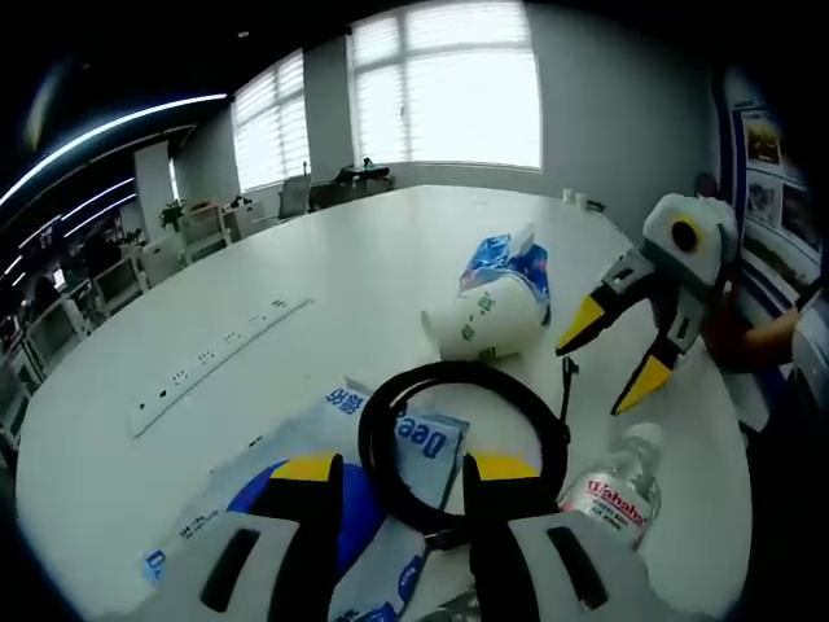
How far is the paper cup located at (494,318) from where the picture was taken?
I'd estimate 20.3cm.

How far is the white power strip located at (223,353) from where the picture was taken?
I'd estimate 26.3cm.

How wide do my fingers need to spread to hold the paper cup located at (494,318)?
It measures about 5.7cm.

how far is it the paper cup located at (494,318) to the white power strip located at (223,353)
About 28.6cm, straight-line.

